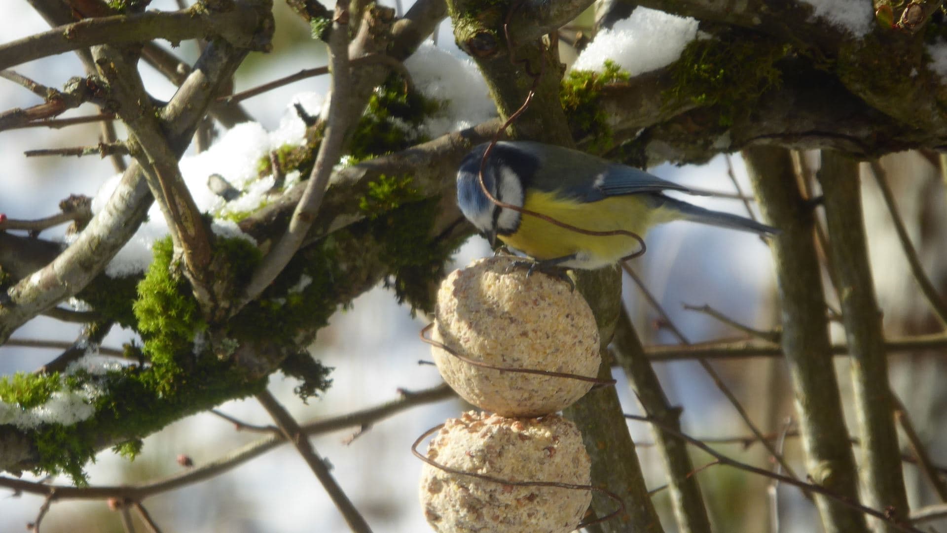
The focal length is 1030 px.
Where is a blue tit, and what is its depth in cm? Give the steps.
Pixel: (571, 203)
Edge pixels: (457, 189), (776, 231)
Apparent size = sqrt((776 - 457)^2 + (231 - 189)^2) = 322 px
Actual size ≈ 11.5 cm
Distance from the camera = focal length * actual size / apparent size = 1030 * 11.5 / 322 = 36.8 cm
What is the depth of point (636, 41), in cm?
42.6
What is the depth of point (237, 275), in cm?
38.2
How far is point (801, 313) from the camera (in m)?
0.525
